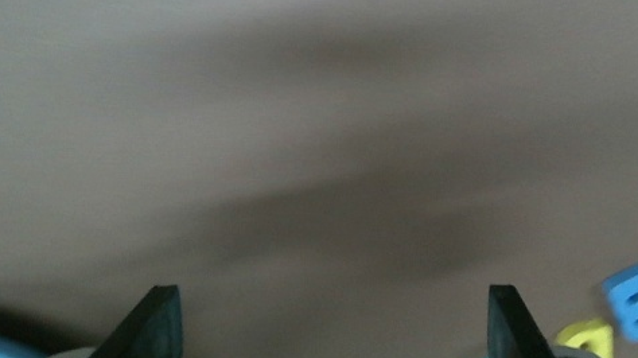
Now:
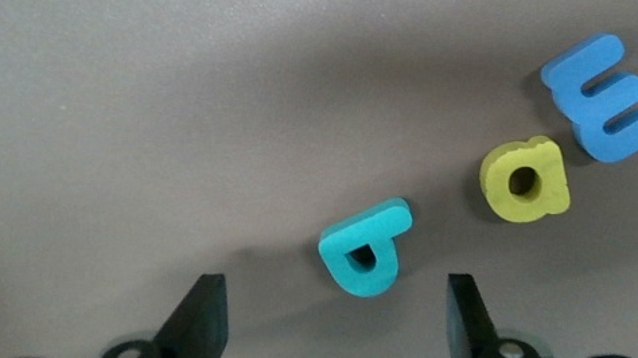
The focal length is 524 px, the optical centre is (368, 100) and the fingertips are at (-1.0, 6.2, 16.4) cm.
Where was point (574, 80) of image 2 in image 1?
[625, 294]
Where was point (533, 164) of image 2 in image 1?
[594, 339]
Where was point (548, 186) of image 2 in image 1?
[601, 352]
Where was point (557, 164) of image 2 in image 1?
[609, 339]
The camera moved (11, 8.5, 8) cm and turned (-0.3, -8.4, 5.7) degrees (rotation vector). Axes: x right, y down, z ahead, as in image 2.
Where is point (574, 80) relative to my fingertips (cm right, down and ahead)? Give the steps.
In image 1: (625, 294)
Lens distortion: small
Corrected for the turn = (625, 294) rotated by (0.3, 8.4, -5.7) degrees = (748, 276)
Disparity in y = 276 - 80 = 196 px
Pixels from centre = 276 - 100 = 176 px
Depth = (focal length · move down - pixels from centre · move ahead) / disparity = (524 · 8.5 - 176 · 8) / 196 = (4454 - 1408) / 196 = 3046 / 196 = 15.5 cm
Right of the camera = (x - centre x) · depth / focal length = (574 - 368) · 15.5 / 524 = 6.1 cm
Down from the camera = (y - centre y) · depth / focal length = (80 - 100) · 15.5 / 524 = -0.6 cm
Offset = (right, down, depth) - fingertips = (6.1, -0.6, 15.5) - (-1.0, 6.2, 16.4) = (7.1, -6.8, -0.9) cm
Between the fingers? no
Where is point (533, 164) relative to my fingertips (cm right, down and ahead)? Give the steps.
In image 1: (594, 339)
Lens distortion: small
Corrected for the turn = (594, 339) rotated by (0.3, 8.4, -5.7) degrees = (717, 326)
Disparity in x = 717 - 533 = 184 px
Pixels from centre = 717 - 368 = 349 px
Depth = (focal length · move right - pixels from centre · move ahead) / disparity = (524 · 11 - 349 · 8) / 184 = (5764 - 2792) / 184 = 2972 / 184 = 16.2 cm
Right of the camera = (x - centre x) · depth / focal length = (533 - 368) · 16.2 / 524 = 5.1 cm
Down from the camera = (y - centre y) · depth / focal length = (164 - 100) · 16.2 / 524 = 2.0 cm
Offset = (right, down, depth) - fingertips = (5.1, 2.0, 16.2) - (-1.0, 6.2, 16.4) = (6.1, -4.2, -0.2) cm
Between the fingers? no
